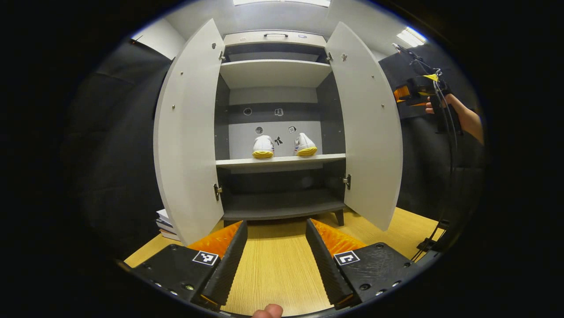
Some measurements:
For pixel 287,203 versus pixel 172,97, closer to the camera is pixel 172,97.
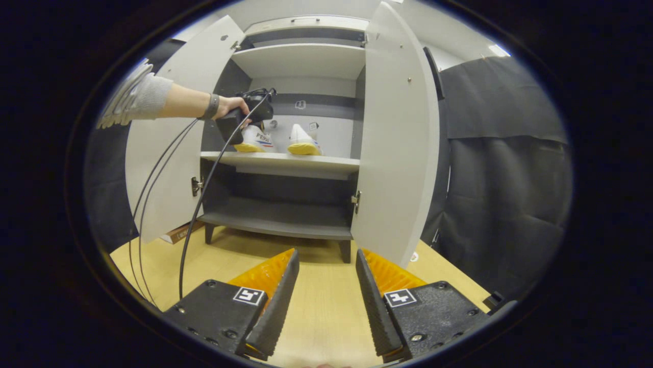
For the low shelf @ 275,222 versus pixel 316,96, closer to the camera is the low shelf @ 275,222.
